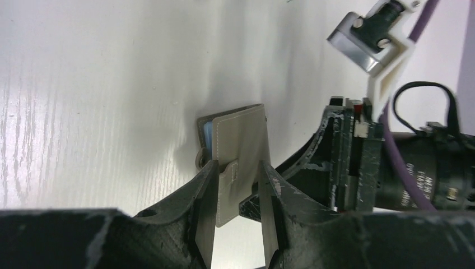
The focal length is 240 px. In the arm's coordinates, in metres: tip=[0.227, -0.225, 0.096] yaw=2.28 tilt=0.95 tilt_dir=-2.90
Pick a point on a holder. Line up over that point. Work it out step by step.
Holder: pixel (237, 140)
Spot straight below the gripper: (188, 150)
Offset right in the image ≈ 0.034 m
Offset up in the image ≈ 0.009 m
Image right, in the arm's axes = (cos(yaw), sin(yaw)) = (cos(2.28), sin(2.28)) = (-0.651, 0.759)
Image up, in the arm's axes = (-sin(yaw), cos(yaw)) = (-0.759, -0.651)
Move = offset right * image right + offset up * image up = 0.034 * (-0.651, 0.759) + 0.009 * (-0.759, -0.651) = (-0.029, 0.020) m
Target = tip + move = (0.227, -0.225) + (-0.029, 0.020) = (0.198, -0.205) m
Distance to move = sqrt((-0.029)^2 + 0.020^2) = 0.035 m
Already lined up (within 0.02 m)? 0.035 >= 0.02, so no
